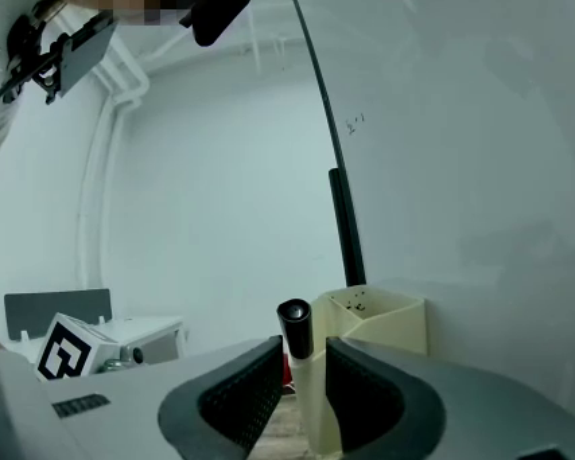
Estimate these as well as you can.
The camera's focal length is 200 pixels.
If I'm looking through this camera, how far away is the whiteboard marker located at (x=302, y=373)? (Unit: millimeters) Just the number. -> 118
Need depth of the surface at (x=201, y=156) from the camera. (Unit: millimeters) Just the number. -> 1721
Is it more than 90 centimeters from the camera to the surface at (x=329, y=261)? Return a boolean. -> true
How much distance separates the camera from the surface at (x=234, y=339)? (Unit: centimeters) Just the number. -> 152.0
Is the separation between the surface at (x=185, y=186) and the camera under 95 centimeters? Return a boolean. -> false
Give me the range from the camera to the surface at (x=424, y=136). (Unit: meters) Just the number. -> 0.116
